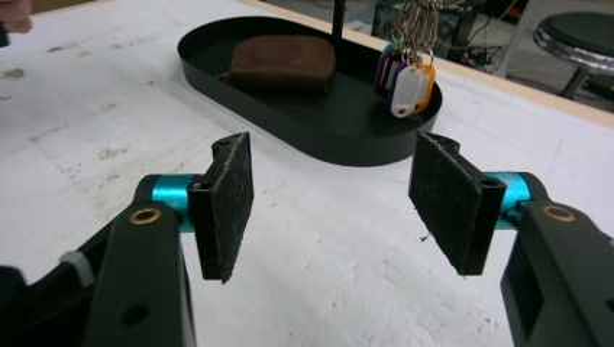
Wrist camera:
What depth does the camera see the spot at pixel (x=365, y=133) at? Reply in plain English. The camera sees the spot at pixel (x=365, y=133) at a depth of 28.2 cm.
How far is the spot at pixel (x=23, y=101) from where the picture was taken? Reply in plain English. From the lens, the spot at pixel (x=23, y=101) is about 30.9 cm away.
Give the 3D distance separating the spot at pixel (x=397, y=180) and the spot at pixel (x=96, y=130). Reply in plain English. The estimated distance from the spot at pixel (x=96, y=130) to the spot at pixel (x=397, y=180) is 26.5 cm.
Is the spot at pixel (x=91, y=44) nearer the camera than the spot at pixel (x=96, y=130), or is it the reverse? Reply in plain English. Comparing the spot at pixel (x=91, y=44) with the spot at pixel (x=96, y=130), the nearer to the camera is the spot at pixel (x=96, y=130).
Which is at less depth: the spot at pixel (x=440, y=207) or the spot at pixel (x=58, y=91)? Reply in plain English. For the spot at pixel (x=440, y=207) versus the spot at pixel (x=58, y=91), closer to the camera is the spot at pixel (x=440, y=207).
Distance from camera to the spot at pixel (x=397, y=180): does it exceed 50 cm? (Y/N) N
